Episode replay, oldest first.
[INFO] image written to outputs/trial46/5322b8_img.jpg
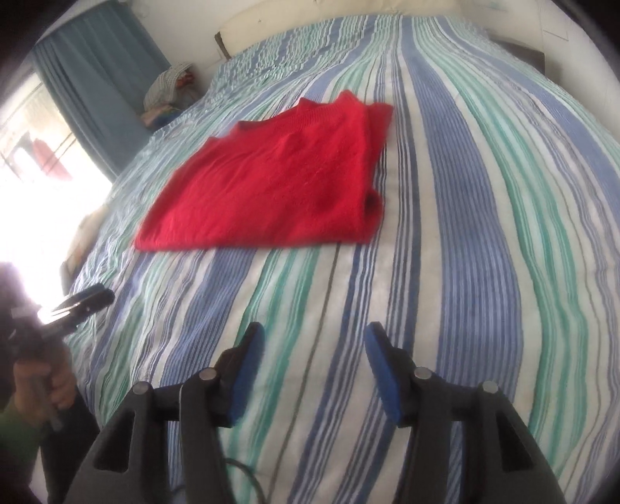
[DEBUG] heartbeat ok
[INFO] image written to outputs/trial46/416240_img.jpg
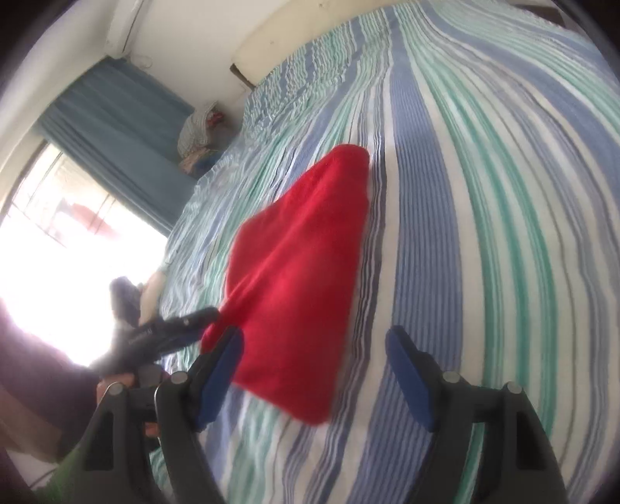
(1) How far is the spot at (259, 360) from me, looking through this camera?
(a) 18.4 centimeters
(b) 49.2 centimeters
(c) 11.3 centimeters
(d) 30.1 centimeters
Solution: a
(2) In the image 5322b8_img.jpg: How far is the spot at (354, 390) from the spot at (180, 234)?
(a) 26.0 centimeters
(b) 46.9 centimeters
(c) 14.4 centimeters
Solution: a
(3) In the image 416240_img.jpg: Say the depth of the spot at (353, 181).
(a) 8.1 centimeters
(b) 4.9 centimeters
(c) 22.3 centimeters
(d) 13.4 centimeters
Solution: c
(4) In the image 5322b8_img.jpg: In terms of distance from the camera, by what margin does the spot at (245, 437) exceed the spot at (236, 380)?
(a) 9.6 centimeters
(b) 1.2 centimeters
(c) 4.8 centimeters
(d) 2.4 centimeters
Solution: c
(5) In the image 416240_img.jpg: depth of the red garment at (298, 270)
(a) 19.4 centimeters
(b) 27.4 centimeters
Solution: a
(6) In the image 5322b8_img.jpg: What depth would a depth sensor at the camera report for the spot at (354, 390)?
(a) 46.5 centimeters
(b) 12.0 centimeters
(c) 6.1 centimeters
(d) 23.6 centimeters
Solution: b
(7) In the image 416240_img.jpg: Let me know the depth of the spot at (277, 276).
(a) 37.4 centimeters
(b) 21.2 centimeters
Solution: b
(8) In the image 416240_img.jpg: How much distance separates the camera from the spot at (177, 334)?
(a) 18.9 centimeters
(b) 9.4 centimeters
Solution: a
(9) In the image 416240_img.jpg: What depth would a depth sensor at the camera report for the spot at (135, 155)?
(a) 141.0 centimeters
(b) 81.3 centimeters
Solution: a
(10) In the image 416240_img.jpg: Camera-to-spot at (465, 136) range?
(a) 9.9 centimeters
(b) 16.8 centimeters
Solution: b
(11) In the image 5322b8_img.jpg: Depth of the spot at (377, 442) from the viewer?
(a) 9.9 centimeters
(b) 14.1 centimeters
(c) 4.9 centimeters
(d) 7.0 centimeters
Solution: a
